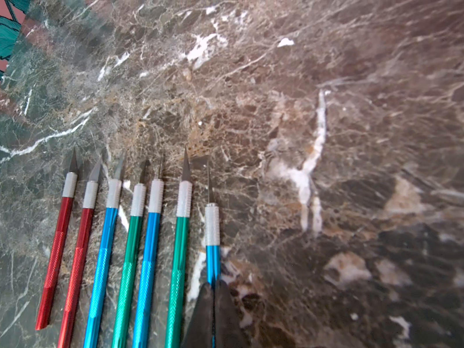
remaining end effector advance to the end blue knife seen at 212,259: 14 millimetres
